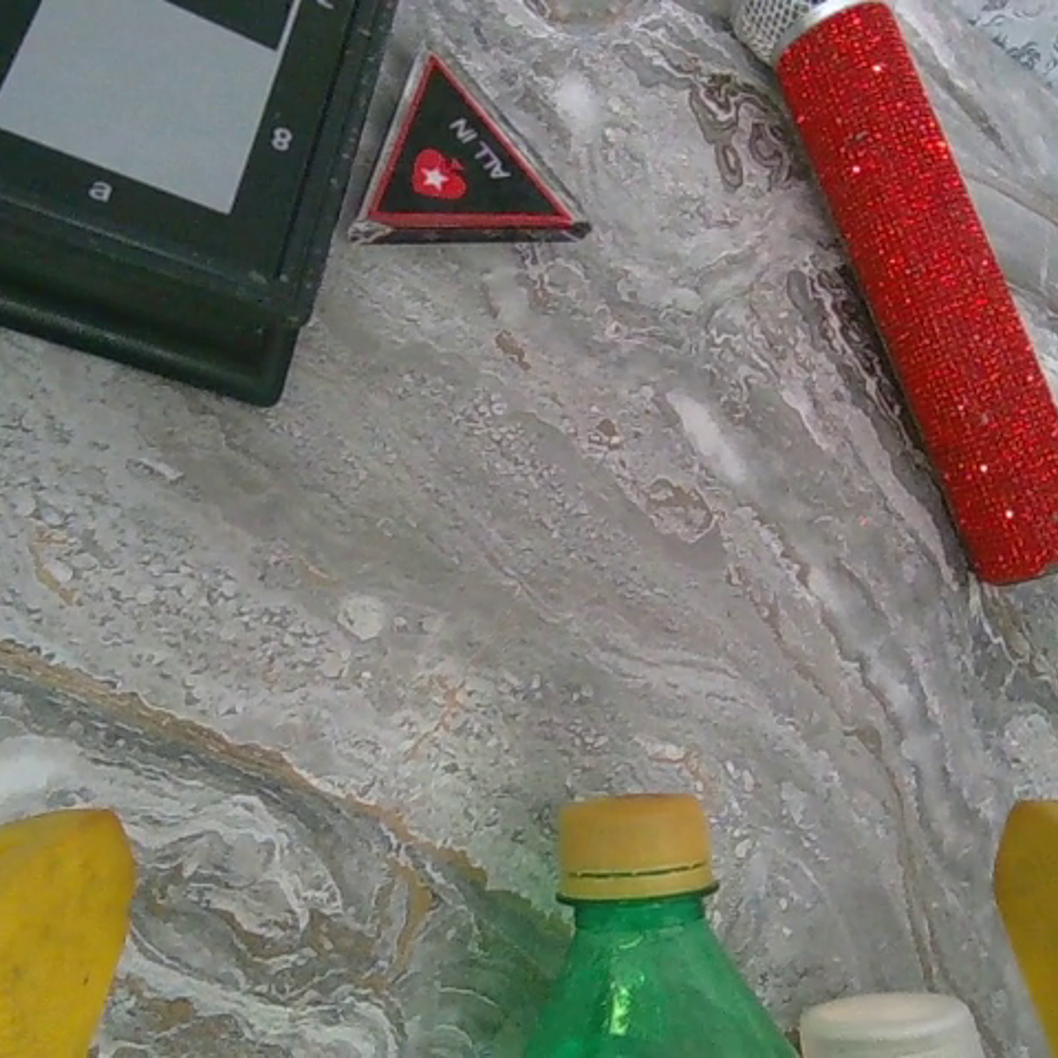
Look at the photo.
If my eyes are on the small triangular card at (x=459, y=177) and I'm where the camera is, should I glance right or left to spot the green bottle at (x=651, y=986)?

Right

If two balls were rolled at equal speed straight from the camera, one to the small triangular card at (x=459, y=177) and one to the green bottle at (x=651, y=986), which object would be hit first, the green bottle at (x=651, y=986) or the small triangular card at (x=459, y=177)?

The green bottle

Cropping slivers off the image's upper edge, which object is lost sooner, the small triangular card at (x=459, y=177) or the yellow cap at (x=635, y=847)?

The small triangular card

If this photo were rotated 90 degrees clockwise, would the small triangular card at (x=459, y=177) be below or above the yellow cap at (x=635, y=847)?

Above

